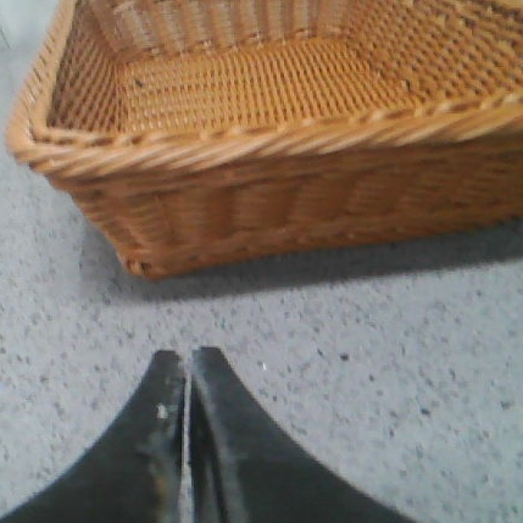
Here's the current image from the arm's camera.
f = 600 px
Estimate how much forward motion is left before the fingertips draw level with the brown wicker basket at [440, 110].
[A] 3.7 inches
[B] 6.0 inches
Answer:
[A]
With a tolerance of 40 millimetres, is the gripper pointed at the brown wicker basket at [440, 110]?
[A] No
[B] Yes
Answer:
[A]
